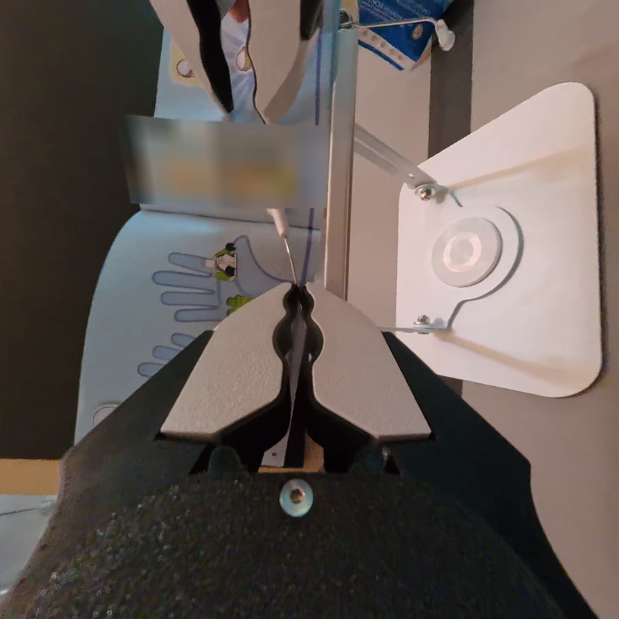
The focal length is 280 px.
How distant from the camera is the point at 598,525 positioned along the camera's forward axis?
177 mm

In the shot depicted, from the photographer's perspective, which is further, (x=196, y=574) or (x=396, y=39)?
(x=396, y=39)

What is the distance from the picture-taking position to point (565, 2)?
0.208m

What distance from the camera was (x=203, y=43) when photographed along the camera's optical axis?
0.395 ft

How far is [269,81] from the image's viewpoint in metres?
0.122

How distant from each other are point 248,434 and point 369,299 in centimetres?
32.9

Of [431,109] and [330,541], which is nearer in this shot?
[330,541]

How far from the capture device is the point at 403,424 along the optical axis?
67 millimetres

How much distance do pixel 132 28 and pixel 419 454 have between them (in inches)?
9.86

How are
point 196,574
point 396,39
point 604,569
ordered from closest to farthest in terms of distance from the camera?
point 196,574 < point 604,569 < point 396,39

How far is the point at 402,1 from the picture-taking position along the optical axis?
27.8 cm

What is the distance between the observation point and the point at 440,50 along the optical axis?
303 millimetres

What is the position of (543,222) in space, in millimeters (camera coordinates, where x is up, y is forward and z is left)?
(64, 208, -172)

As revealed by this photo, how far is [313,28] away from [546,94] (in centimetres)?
21.4

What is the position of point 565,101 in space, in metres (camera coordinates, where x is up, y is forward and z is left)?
(0.148, 0.201, -0.182)

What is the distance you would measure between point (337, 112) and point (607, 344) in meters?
0.214

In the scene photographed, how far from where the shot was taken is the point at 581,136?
0.192m

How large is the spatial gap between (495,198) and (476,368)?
14.5cm

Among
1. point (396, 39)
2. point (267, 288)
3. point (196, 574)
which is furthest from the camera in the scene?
point (396, 39)

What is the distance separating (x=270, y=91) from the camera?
127 millimetres

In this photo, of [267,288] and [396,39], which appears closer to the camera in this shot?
[267,288]

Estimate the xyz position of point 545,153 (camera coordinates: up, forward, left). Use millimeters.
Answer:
(116, 210, -175)

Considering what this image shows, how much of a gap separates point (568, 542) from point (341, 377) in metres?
0.235
